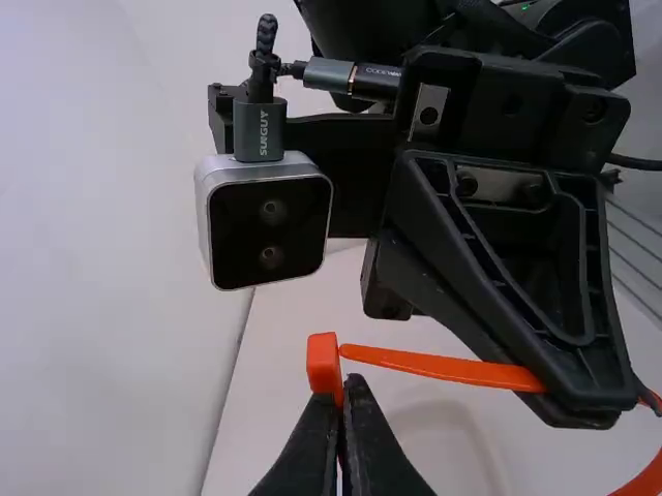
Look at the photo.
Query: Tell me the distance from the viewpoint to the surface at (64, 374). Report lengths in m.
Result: 0.430 m
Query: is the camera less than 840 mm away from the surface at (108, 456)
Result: Yes
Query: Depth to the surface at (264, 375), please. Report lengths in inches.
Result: 28.4 in
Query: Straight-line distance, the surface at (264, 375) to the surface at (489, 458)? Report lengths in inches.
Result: 15.7 in
